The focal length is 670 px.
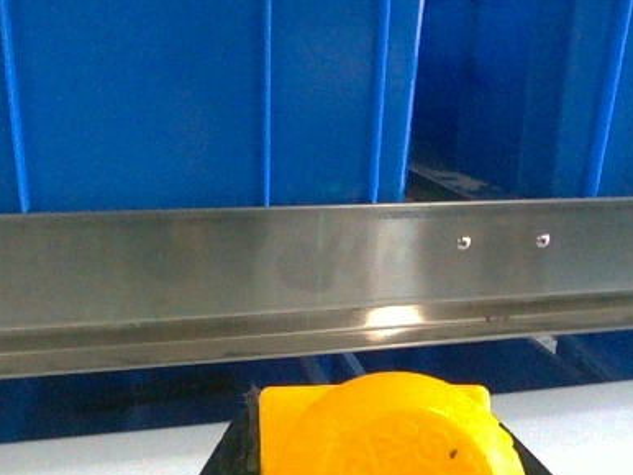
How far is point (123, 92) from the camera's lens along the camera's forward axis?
1.166 ft

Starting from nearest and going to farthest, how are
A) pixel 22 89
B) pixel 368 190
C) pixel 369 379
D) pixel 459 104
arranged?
pixel 369 379, pixel 22 89, pixel 368 190, pixel 459 104

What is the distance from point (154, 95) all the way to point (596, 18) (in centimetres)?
27.4

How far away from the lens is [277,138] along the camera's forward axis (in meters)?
0.38

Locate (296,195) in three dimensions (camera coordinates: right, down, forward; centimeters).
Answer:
(-1.2, -2.4, 39.6)

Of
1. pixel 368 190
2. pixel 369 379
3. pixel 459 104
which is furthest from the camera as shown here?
pixel 459 104

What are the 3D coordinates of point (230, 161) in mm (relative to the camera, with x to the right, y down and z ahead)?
(-49, -43, 379)

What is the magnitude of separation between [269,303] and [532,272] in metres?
0.18

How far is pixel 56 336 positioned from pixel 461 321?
0.26 metres

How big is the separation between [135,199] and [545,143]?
0.889ft

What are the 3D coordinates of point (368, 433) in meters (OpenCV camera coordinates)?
(0.005, 0.021, 0.068)

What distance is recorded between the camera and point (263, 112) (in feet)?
1.23

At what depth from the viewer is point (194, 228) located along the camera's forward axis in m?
0.38

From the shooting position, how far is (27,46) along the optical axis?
0.34 meters

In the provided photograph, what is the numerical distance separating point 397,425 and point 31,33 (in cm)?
33.2

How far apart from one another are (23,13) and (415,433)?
33.5cm

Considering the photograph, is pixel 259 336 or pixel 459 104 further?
pixel 459 104

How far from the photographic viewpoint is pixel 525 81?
47.1cm

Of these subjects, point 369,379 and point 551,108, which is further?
point 551,108

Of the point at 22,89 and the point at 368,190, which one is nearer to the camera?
the point at 22,89

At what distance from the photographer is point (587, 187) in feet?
1.48

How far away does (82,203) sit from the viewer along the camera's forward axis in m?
0.37

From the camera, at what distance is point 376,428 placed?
6.8 cm
